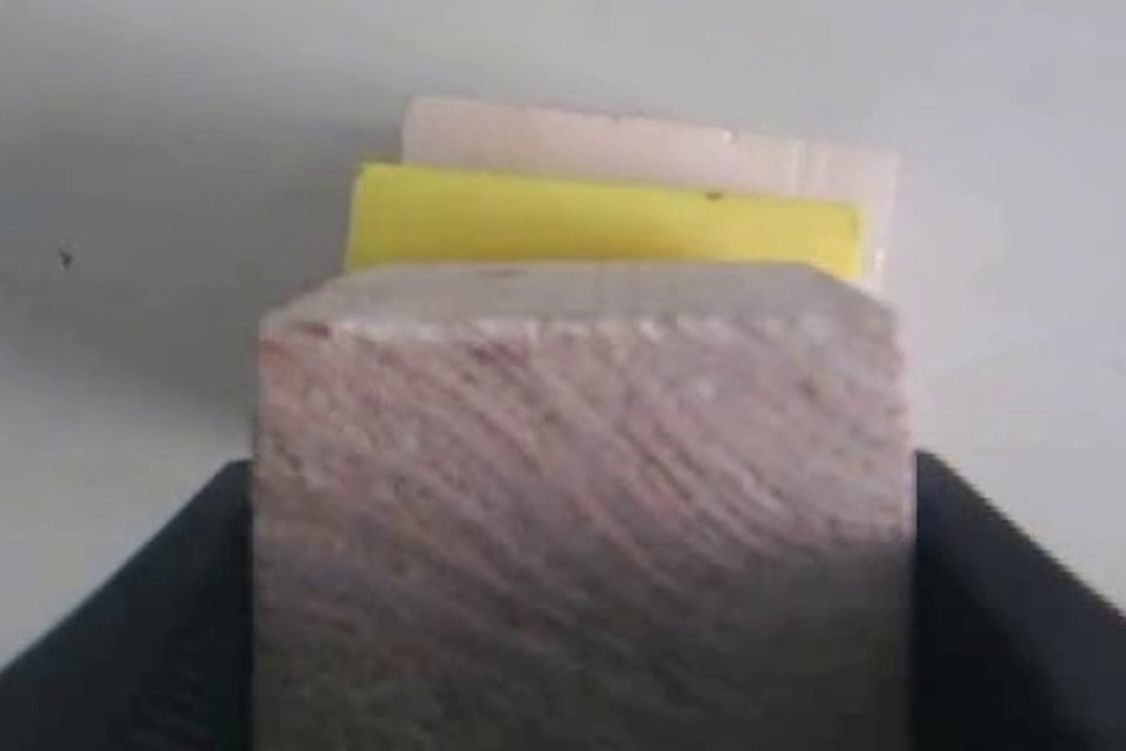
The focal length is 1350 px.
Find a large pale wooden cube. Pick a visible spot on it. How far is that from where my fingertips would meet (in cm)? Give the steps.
Where the fingertips would meet: at (581, 564), depth ≈ 12.0 cm
Large pale wooden cube: at (587, 510), depth ≈ 9.4 cm
Ahead = object depth − fingertip depth = 9.4 − 12.0 = -2.6 cm
Right of the fingertips ≈ 0.0 cm
Down from the fingertips ≈ -1.1 cm
Straight-line distance = √(ahead² + right² + down²) = √((-2.6)² + 0.0² + (-1.1)²) = 2.8 cm
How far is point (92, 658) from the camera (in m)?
0.084
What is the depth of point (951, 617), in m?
0.091
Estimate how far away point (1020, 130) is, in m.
0.292
